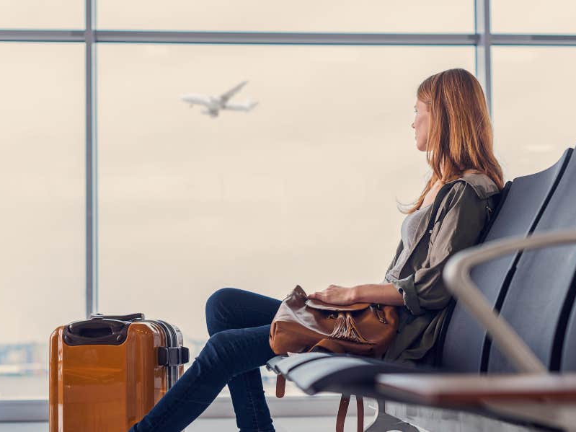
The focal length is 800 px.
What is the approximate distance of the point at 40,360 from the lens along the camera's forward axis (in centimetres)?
376

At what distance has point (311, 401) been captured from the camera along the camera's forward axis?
3.75m

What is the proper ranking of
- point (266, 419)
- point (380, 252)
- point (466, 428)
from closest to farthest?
1. point (466, 428)
2. point (266, 419)
3. point (380, 252)

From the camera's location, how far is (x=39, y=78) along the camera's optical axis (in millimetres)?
3880

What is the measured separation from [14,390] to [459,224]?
2566mm

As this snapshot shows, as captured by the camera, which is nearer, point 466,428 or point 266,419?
point 466,428

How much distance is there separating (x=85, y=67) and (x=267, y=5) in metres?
0.92

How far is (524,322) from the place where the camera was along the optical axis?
1.50m

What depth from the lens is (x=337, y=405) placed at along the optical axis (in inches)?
148

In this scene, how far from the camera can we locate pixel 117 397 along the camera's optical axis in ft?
8.25

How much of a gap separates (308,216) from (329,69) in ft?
2.41

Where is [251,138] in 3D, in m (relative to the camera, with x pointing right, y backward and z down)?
(-0.18, -3.92, -0.37)

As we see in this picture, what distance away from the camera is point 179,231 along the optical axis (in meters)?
3.87

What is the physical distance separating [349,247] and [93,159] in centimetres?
127

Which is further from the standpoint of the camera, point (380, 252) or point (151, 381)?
point (380, 252)

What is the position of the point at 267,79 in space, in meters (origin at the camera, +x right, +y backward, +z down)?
(-0.10, -3.96, -0.67)

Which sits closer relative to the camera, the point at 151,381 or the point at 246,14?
the point at 151,381

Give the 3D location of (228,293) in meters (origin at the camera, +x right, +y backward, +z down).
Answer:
(-0.18, -2.40, 0.23)

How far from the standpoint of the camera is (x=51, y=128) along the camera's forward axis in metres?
3.86

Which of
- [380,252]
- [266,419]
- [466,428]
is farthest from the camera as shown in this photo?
[380,252]

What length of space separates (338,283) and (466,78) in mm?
1837

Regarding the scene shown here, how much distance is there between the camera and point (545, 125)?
3901 millimetres

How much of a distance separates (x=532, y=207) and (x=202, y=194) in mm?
2296
